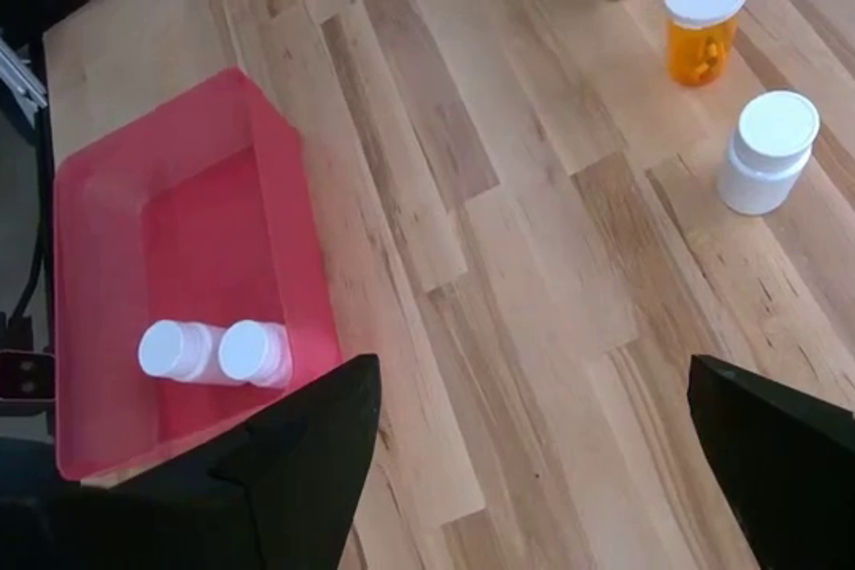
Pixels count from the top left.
How far are you from the basket at x=167, y=301? Measure from the fingertips. -> roughly 42.5 cm
